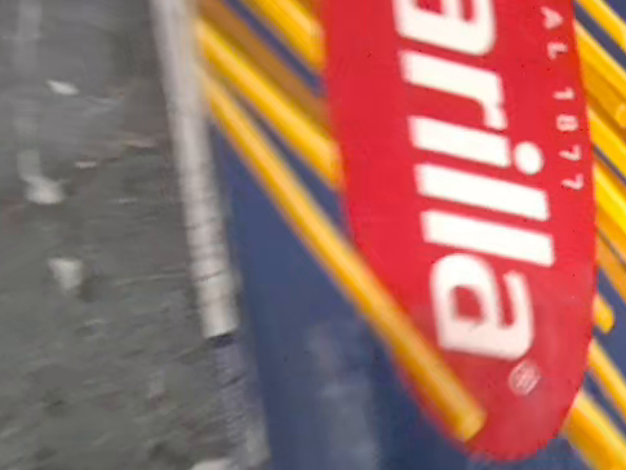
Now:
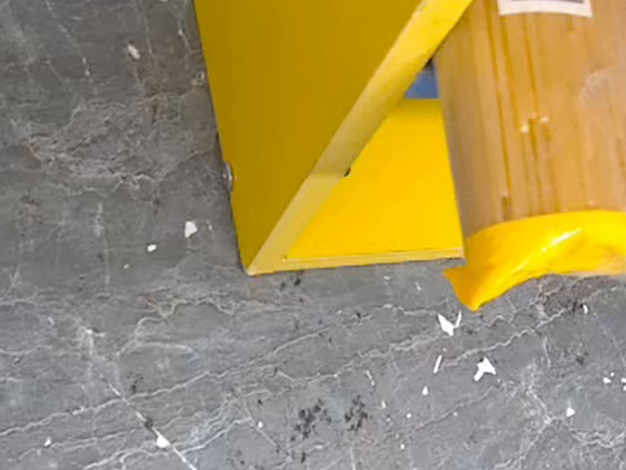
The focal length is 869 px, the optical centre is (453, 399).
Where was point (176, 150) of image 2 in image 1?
out of view
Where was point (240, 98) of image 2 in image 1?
out of view
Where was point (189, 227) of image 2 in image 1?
out of view
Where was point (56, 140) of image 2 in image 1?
out of view
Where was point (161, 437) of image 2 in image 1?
out of view
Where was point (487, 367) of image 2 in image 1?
out of view
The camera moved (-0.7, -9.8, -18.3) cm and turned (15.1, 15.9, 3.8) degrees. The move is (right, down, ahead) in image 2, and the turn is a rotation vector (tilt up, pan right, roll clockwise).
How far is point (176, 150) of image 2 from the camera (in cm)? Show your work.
In image 1: out of view, so can't triangulate
Depth ≈ 33.9 cm
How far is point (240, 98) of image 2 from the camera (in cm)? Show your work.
In image 1: out of view, so can't triangulate
Depth ≈ 31.7 cm
